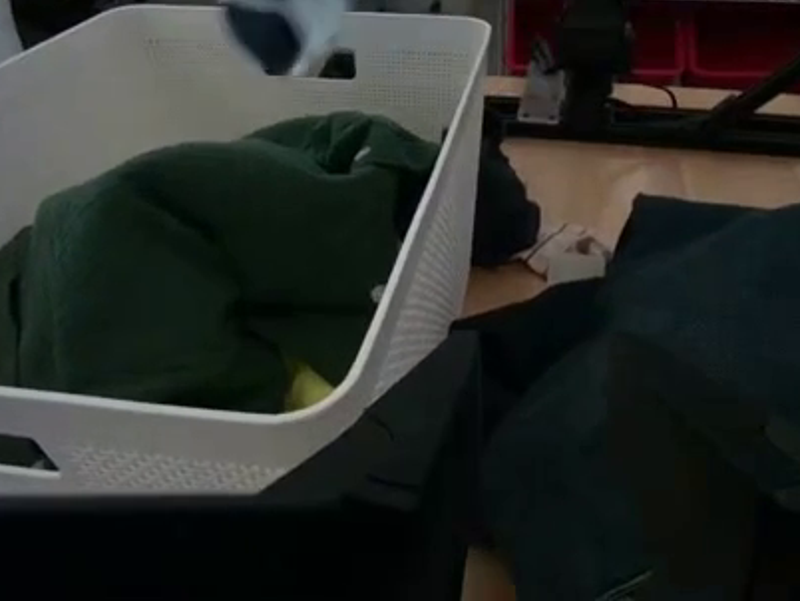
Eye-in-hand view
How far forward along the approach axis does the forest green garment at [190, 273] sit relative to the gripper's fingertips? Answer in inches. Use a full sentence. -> The axial distance from the jaws to the forest green garment at [190, 273] is 8.0 in.
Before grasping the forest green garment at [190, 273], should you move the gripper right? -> no
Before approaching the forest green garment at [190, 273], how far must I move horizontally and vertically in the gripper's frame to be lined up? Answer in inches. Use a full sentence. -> To center the forest green garment at [190, 273] on the tool axis, the gripper moves 6.3 in to the left and 2.6 in down.
